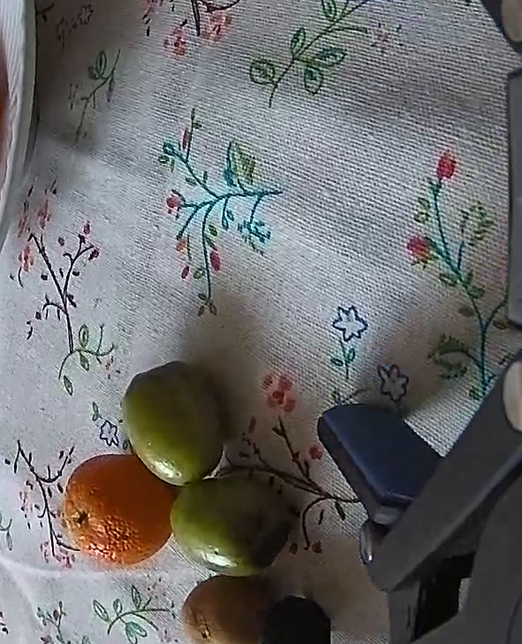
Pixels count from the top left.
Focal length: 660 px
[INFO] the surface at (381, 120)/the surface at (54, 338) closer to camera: The surface at (381, 120)
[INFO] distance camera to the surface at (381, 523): 0.094 m
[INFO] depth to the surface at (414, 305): 0.145 m
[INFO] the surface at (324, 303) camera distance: 0.161 m
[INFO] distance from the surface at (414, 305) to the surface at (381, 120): 0.043 m
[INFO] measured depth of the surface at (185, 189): 0.185 m
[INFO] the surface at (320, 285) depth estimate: 0.161 m
